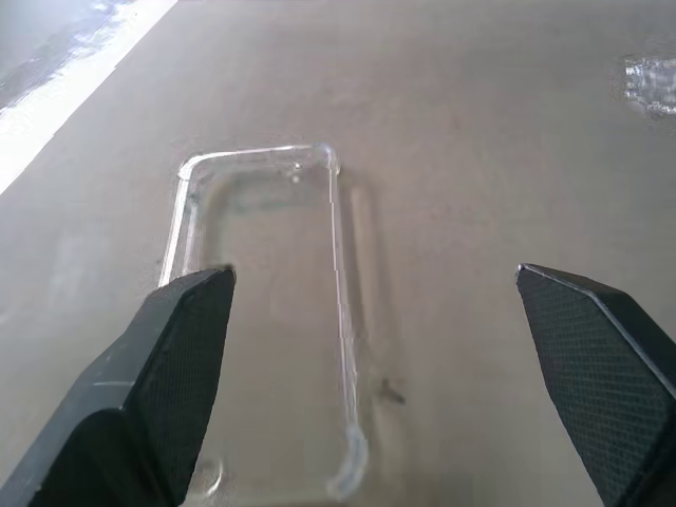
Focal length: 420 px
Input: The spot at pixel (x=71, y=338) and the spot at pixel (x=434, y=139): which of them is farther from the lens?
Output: The spot at pixel (x=434, y=139) is deeper.
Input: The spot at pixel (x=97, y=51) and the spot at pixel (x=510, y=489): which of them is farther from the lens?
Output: The spot at pixel (x=97, y=51) is deeper.
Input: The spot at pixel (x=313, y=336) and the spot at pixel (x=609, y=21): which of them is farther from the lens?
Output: The spot at pixel (x=609, y=21) is deeper.
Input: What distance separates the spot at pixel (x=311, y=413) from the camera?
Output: Around 114 millimetres.
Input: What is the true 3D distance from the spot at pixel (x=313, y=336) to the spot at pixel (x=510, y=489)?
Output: Best guess: 65 millimetres.
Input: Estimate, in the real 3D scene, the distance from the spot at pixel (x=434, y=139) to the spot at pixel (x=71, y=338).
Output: Looks like 155 millimetres.
